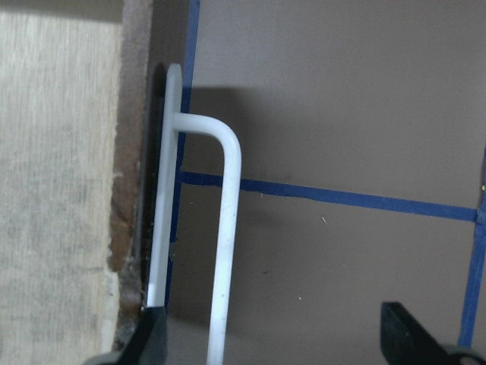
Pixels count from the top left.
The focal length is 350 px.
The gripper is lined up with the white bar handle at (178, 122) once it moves 39 mm to the left and 84 mm up.
